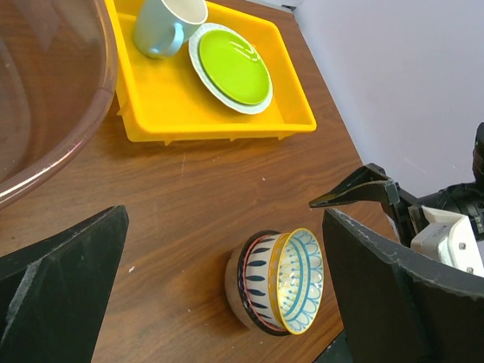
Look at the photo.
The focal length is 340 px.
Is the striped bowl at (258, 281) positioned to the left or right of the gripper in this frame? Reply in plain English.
With the gripper as reference, the striped bowl at (258, 281) sits to the right.
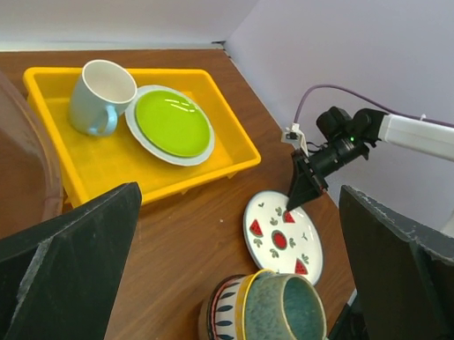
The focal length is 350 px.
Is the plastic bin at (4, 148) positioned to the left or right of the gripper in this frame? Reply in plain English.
With the gripper as reference, the plastic bin at (4, 148) sits to the left.
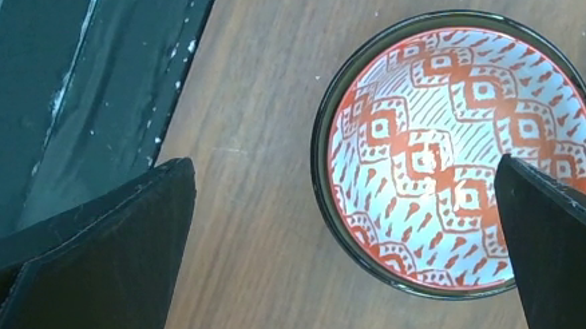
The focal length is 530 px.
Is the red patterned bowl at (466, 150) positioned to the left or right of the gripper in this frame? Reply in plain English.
With the gripper as reference, the red patterned bowl at (466, 150) sits to the right.
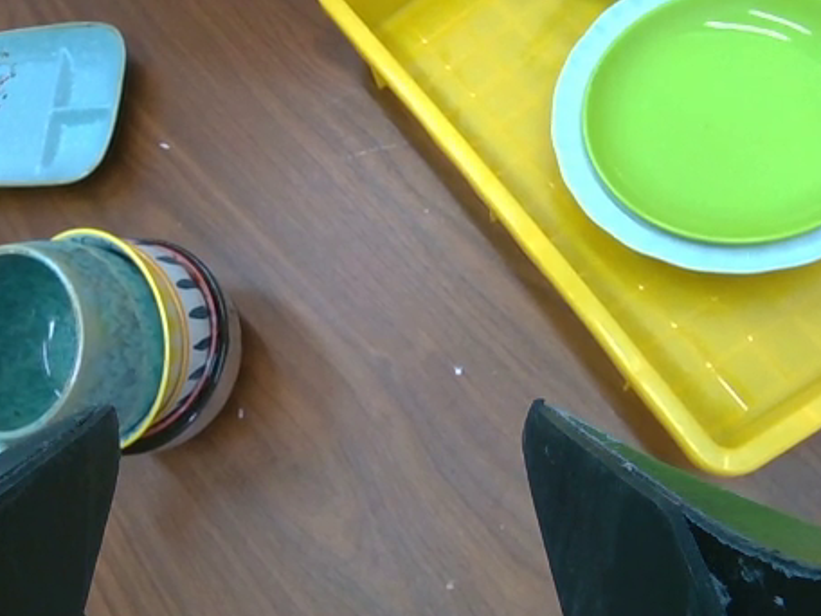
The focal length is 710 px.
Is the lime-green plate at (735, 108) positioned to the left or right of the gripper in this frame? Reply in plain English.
With the gripper as reference, the lime-green plate at (735, 108) sits to the right.
